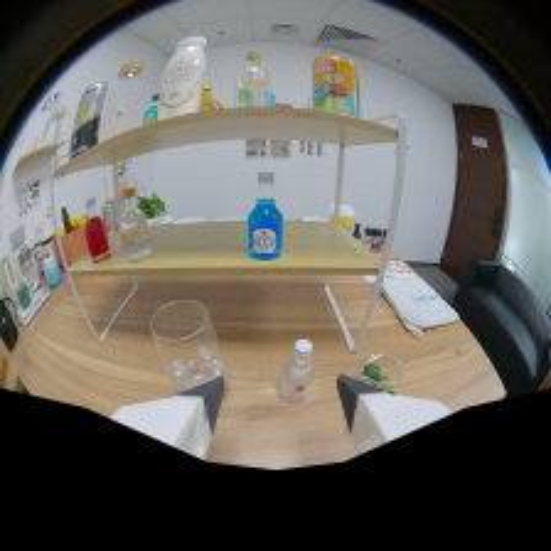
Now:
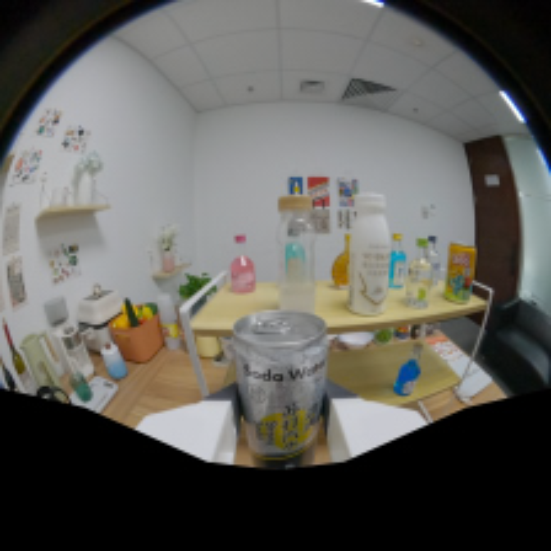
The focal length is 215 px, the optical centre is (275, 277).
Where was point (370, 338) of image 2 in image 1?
hidden
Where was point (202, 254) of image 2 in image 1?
[161, 181]
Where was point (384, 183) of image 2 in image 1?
hidden
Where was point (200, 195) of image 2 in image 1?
hidden
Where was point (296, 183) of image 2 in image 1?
hidden
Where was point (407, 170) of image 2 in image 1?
[381, 109]
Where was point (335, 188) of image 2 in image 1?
hidden
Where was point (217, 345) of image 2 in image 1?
hidden
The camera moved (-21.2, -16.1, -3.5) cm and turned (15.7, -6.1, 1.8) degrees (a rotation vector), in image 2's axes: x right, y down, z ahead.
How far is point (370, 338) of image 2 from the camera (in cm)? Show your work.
Match in image 1: hidden, so can't triangulate
Depth ~ 71.7 cm
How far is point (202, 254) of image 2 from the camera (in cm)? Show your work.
Match in image 1: (161, 181)
Lens distortion: too large to triangulate
Depth ~ 210.2 cm
